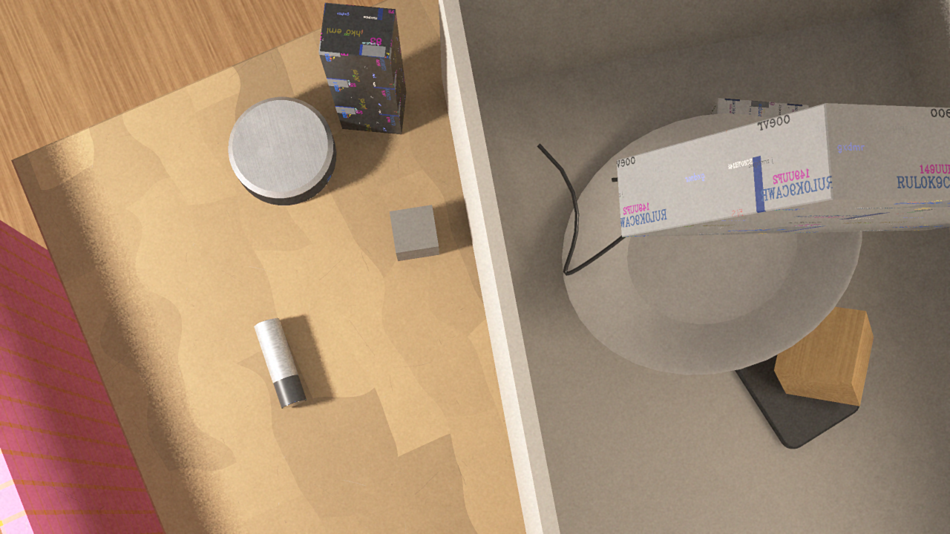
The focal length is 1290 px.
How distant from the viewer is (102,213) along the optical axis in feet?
3.492

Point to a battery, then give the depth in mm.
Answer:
(280,363), 1022 mm

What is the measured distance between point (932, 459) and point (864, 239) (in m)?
0.185

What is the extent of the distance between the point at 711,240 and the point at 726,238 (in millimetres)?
12

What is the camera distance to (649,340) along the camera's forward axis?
0.979m

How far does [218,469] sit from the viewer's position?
1.027 metres

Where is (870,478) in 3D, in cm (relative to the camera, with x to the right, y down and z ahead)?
(31.5, 16.9, 102.8)

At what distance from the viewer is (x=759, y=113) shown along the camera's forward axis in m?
1.053

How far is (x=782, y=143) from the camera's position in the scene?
0.716 m

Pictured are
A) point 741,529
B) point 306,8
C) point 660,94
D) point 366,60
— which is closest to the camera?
point 366,60

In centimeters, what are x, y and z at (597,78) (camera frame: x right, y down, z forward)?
(10.3, -15.9, 108.8)

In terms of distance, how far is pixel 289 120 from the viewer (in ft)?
3.427

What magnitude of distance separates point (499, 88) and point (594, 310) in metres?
0.213

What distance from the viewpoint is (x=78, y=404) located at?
1.199 metres

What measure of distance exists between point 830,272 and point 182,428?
0.517 metres

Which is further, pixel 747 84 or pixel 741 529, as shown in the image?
pixel 747 84

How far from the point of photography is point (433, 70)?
1090 millimetres

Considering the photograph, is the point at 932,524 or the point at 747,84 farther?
the point at 747,84
